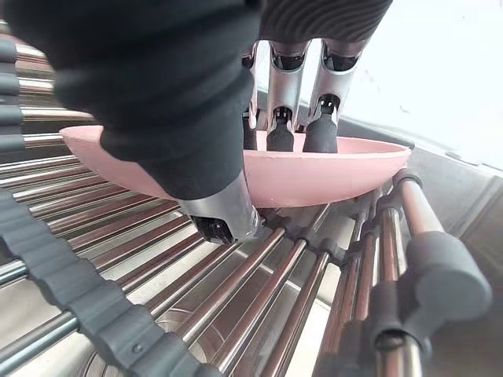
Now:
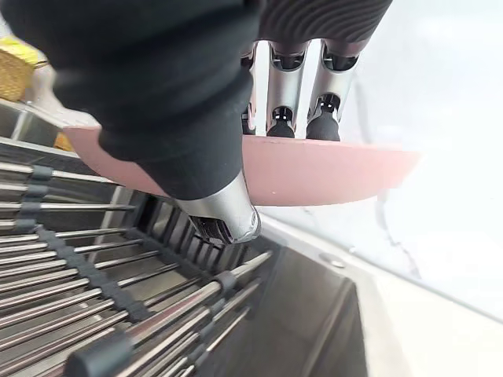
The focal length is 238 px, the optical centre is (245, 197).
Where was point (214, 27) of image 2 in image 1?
on the gripper
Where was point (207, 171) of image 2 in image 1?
on the gripper
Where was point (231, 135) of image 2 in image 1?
on the gripper
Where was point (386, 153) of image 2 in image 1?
moved
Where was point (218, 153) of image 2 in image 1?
on the gripper
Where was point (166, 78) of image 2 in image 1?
on the gripper
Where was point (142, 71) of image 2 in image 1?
on the gripper
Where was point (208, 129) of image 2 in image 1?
on the gripper
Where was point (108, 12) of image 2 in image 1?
on the gripper
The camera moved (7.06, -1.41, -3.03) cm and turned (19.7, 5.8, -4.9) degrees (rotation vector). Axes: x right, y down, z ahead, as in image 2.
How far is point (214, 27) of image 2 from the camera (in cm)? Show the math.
In image 1: it moves with the camera, so can't triangulate
Estimated depth ~ 4.0 cm
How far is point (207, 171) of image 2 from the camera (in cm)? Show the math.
In image 1: it moves with the camera, so can't triangulate
Estimated depth ~ 6.2 cm
